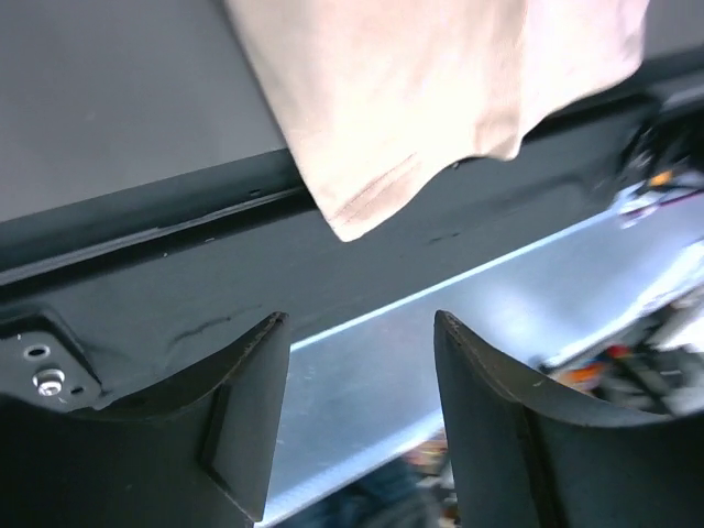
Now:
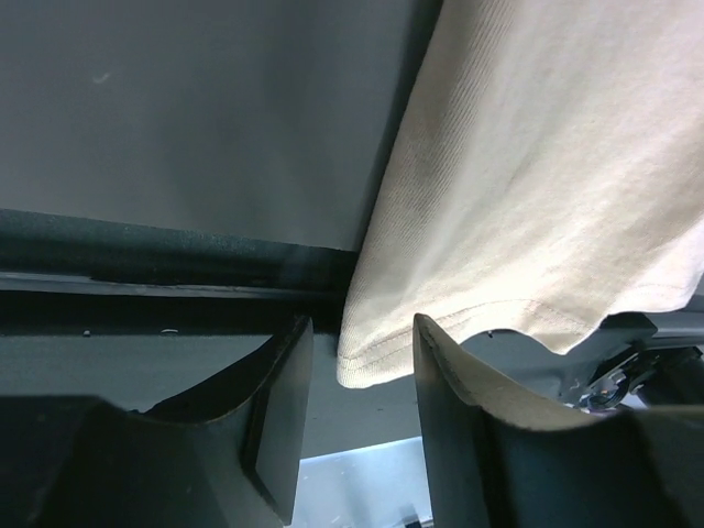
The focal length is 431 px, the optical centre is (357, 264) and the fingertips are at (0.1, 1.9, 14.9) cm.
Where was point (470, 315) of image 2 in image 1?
[419, 158]
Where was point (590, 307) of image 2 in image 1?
[509, 110]
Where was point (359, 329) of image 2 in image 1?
[324, 196]
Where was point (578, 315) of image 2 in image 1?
[504, 121]
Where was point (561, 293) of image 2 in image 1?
[485, 109]
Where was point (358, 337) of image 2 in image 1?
[328, 202]
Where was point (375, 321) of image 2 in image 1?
[335, 187]
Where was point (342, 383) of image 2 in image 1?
[341, 239]
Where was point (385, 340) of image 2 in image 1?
[354, 199]
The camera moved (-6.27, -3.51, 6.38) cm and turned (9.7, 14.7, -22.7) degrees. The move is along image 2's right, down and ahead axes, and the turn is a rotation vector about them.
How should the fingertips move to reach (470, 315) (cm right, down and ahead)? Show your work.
Same point in image 1: (419, 158)
Lens distortion: small
Corrected for the turn = (419, 158) rotated by (-9.7, -14.7, 22.7) degrees = (331, 242)
Disparity in x = 331 − 470 = -139 px
Pixels from centre = 331 − 357 = -26 px
Depth = (focal length × move right − pixels from centre × move ahead) / disparity = (431 × (-6.27) − (-26) × 6.38) / (-139) = (-2702.37 − (-165.88)) / (-139) = -2536.49 / (-139) = 18.2 cm
Right of the camera = (x − centre x) × depth / focal length = (470 − 357) × 18.2 / 431 = 4.8 cm
Down from the camera = (y − centre y) × depth / focal length = (315 − 264) × 18.2 / 431 = 2.2 cm
Offset = (right, down, depth) − fingertips = (4.8, 2.2, 18.2) − (0.1, 1.9, 14.9) = (4.7, 0.3, 3.3) cm
Would closing now pinch that exact spot? no
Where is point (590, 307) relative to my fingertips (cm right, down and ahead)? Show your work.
Same point in image 1: (509, 110)
Lens distortion: small
Corrected for the turn = (509, 110) rotated by (-9.7, -14.7, 22.7) degrees = (421, 236)
Disparity in x = 421 − 590 = -169 px
Pixels from centre = 421 − 357 = 64 px
Depth = (focal length × move right − pixels from centre × move ahead) / disparity = (431 × (-6.27) − 64 × 6.38) / (-169) = (-2702.37 − 408.32) / (-169) = -3110.69 / (-169) = 18.4 cm
Right of the camera = (x − centre x) × depth / focal length = (590 − 357) × 18.4 / 431 = 9.9 cm
Down from the camera = (y − centre y) × depth / focal length = (307 − 264) × 18.4 / 431 = 1.8 cm
Offset = (right, down, depth) − fingertips = (9.9, 1.8, 18.4) − (0.1, 1.9, 14.9) = (9.8, -0.1, 3.5) cm
Would closing now pinch that exact spot? no
